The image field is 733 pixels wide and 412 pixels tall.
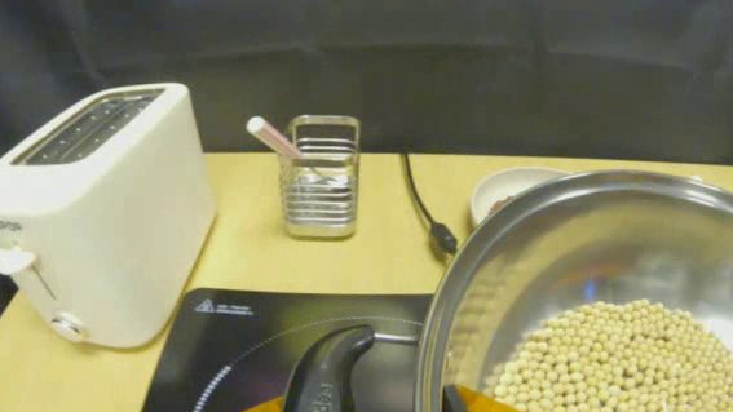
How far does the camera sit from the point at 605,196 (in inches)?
8.20

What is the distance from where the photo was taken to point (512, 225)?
189 mm

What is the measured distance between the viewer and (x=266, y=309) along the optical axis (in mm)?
278

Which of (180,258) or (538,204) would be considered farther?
(180,258)

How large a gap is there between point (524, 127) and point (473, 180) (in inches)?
6.13

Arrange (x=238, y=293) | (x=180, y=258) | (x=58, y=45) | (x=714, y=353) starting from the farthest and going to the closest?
(x=58, y=45) > (x=180, y=258) > (x=238, y=293) > (x=714, y=353)

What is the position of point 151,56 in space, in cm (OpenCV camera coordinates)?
(-30.6, -23.7, 49.4)

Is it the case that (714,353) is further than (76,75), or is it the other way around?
(76,75)

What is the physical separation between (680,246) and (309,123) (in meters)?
0.39

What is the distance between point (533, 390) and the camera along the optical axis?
18.2 centimetres

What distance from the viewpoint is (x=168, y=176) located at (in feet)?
1.06

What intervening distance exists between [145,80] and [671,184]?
2.065 feet

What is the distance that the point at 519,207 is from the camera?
19.6 centimetres

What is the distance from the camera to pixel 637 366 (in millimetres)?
184

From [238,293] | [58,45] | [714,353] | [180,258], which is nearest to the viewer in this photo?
[714,353]

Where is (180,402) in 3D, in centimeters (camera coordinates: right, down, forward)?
(-11.3, 13.5, 20.6)

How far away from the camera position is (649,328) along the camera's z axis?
20.3 centimetres

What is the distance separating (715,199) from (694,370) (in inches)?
4.88

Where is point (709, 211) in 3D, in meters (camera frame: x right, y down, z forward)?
(0.219, 0.006, 0.199)

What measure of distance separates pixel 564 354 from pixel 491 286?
0.07m

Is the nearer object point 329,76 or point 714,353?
point 714,353

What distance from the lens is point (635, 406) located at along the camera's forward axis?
16.3 centimetres

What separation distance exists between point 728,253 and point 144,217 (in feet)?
1.38
